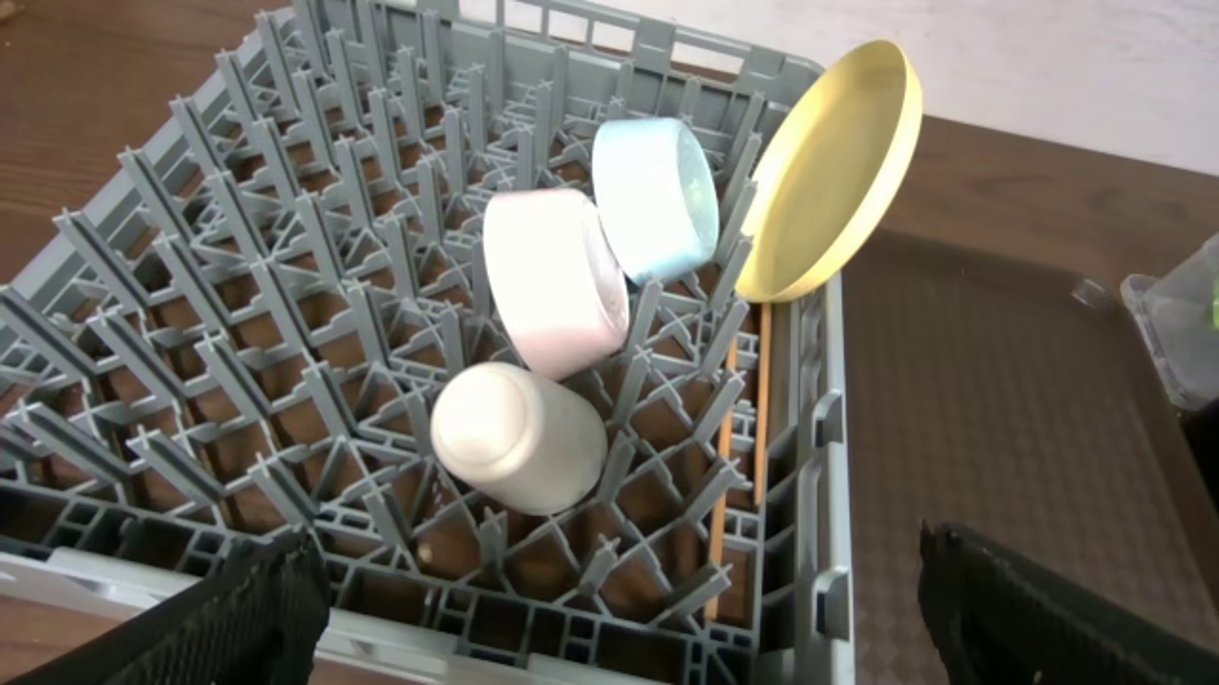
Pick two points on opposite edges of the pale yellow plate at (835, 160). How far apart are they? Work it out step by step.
Actual size ~ 17.0 cm
Edges: (755, 301), (901, 51)
Apparent size = sqrt((901 - 755)**2 + (301 - 51)**2) = 290 px
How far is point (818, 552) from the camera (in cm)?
30.6
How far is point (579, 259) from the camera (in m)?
0.33
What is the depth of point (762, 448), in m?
0.40
